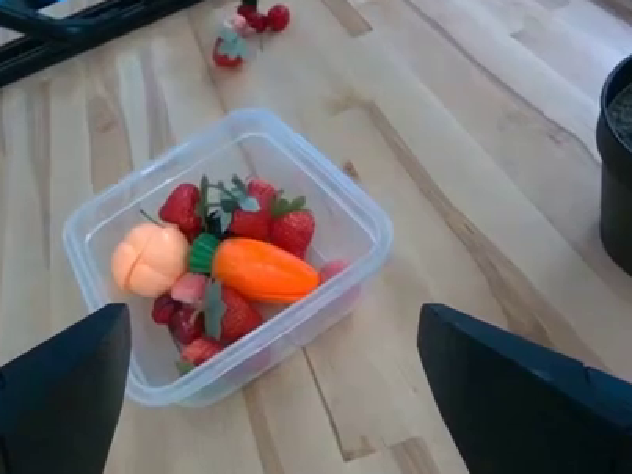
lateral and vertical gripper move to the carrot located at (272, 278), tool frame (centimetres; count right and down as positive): (0.8, 7.7)
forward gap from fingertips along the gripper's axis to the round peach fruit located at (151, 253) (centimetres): 22.1
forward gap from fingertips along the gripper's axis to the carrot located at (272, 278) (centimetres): 19.2
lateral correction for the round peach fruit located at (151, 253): left
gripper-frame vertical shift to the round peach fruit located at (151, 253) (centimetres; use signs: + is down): 7.3
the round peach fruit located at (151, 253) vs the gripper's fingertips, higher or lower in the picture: higher
